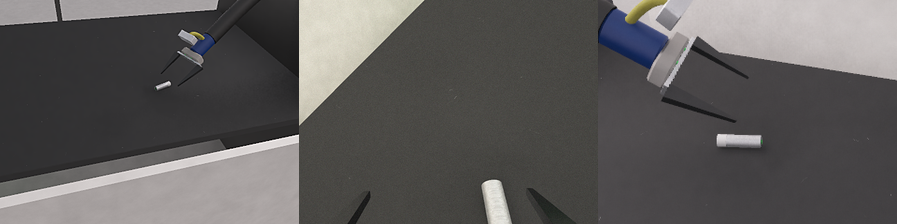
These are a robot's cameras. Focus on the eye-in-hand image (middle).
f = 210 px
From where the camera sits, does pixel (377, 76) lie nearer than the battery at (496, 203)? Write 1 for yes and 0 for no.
0

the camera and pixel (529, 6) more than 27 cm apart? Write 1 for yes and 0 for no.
1

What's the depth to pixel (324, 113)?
The camera is 29.9 cm from pixel (324, 113).

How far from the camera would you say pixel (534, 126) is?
Somewhere near 24.5 cm.

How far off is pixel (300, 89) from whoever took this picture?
53.6 cm or so.

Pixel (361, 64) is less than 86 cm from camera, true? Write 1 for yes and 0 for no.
1

